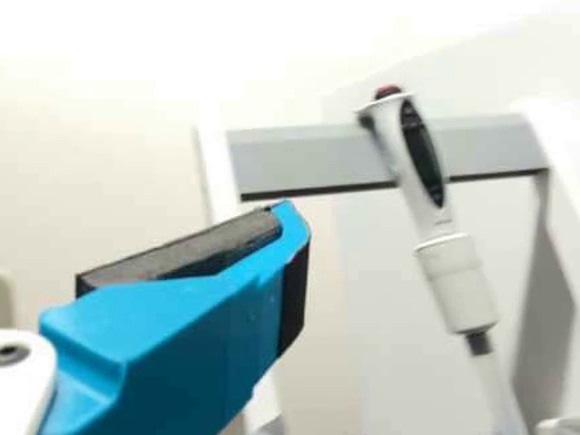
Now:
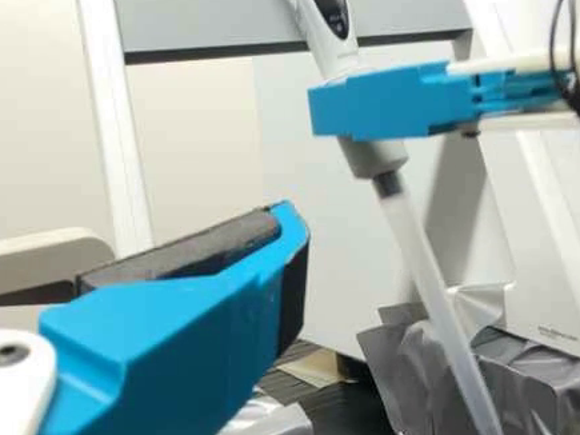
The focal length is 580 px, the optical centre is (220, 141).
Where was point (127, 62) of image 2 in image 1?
[243, 200]
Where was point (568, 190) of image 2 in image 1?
out of view
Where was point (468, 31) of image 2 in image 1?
[545, 170]
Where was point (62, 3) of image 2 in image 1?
[148, 126]
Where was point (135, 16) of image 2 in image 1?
[248, 159]
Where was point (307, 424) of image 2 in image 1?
out of view
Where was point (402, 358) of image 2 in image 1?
out of view
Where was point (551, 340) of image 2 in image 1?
out of view
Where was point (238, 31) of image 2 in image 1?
[335, 172]
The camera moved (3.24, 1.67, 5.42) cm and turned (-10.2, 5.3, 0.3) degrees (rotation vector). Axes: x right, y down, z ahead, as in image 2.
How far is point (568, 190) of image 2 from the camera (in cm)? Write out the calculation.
Match in image 1: out of view, so can't triangulate
Depth ≈ 40.5 cm
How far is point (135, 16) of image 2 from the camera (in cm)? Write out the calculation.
Match in image 1: (248, 159)
Lens distortion: small
Corrected for the turn = (248, 159) rotated by (10.2, -5.3, -0.3) degrees = (194, 55)
Shift in x = 194 - 135 = 59 px
Pixels from centre = 194 - 220 = -26 px
Depth = (focal length · move right - pixels from centre · move ahead) / shift = (580 · 3.24 - (-26) · 5.42) / 59 = (1879.2 - (-140.92)) / 59 = 2020.12 / 59 = 34.2 cm
